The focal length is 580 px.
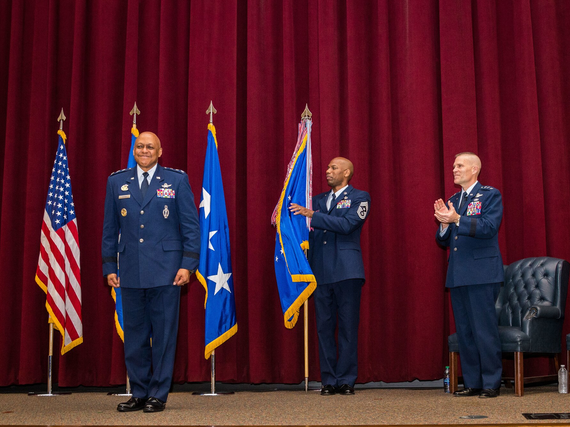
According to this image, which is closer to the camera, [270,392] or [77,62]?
[270,392]

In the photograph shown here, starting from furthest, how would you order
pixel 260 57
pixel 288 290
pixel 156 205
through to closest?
pixel 260 57
pixel 288 290
pixel 156 205

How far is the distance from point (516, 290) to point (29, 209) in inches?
164

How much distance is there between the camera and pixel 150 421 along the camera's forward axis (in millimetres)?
2923

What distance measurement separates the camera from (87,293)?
5139mm

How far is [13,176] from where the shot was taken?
17.5 ft

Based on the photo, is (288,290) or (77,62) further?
(77,62)

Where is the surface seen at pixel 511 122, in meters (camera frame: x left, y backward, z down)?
(-1.97, -5.11, -0.79)

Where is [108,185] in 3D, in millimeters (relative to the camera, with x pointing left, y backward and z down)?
(1081, -3556, -171)

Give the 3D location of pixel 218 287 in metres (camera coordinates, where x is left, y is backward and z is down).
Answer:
(0.52, -4.53, 0.58)

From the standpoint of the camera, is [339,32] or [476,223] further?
[339,32]

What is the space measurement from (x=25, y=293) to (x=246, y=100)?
2.60 m

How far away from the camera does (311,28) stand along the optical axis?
17.3 feet

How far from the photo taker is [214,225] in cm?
462

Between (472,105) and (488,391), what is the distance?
2445 millimetres

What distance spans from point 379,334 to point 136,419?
2.47 m

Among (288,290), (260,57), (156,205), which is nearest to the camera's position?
(156,205)

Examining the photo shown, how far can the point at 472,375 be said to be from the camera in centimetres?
394

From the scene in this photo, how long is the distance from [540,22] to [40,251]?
4788 millimetres

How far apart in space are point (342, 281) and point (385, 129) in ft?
5.08

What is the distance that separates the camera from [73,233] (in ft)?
15.9

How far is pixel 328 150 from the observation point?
16.6 ft

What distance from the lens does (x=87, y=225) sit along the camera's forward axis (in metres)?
5.23
